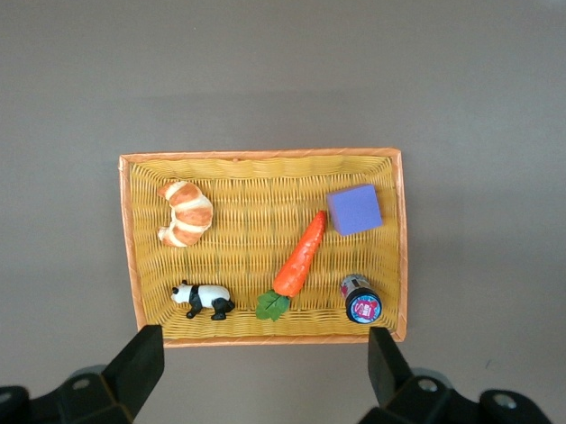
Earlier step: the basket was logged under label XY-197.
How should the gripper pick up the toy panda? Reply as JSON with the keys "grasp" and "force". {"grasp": "close the fingers across the middle of its body", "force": "gentle"}
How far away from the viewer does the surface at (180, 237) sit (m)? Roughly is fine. The picture puts the surface at (180, 237) at a depth of 0.51 m.
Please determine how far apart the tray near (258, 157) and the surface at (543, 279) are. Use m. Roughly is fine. The actual distance between the tray near (258, 157) and the surface at (543, 279) is close to 0.51 m.
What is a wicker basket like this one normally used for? It is normally used for holding, storing or carrying small items.
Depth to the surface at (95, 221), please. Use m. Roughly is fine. The surface at (95, 221) appears at a camera distance of 0.56 m.
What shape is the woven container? It is rectangular with slightly flared sides.
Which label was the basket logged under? Label XY-197
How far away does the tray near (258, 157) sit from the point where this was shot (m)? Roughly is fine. The camera sees the tray near (258, 157) at a depth of 0.49 m.
